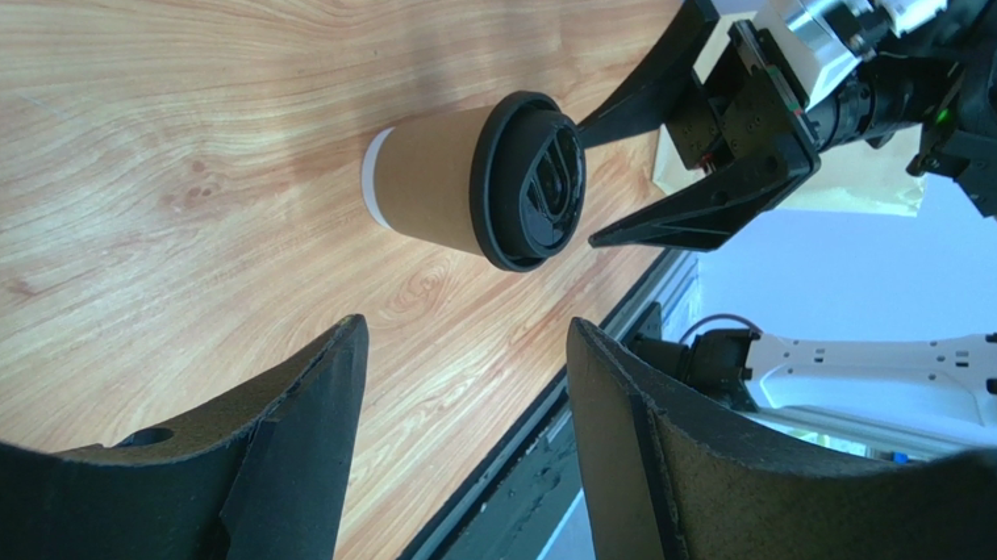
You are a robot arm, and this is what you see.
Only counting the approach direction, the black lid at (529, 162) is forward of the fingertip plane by 11.5 cm.
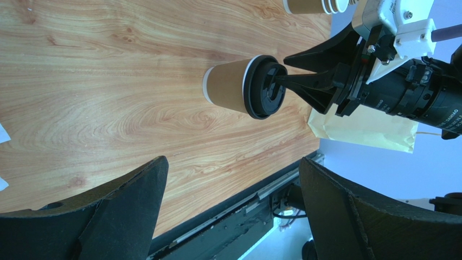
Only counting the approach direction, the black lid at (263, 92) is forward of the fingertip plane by 15.4 cm.
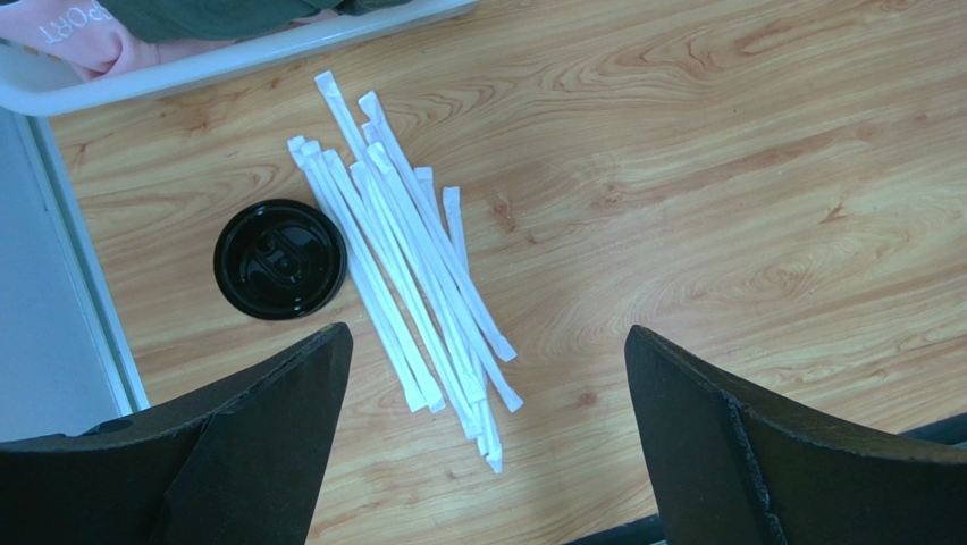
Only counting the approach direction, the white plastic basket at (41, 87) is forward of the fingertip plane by 18.8 cm.
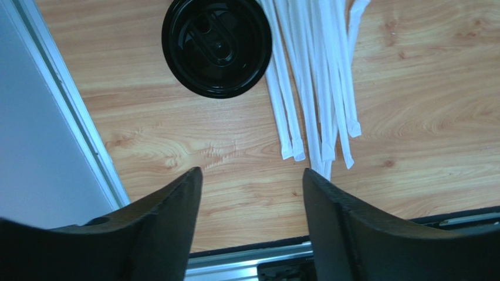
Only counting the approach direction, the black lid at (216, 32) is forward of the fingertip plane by 13.1 cm.
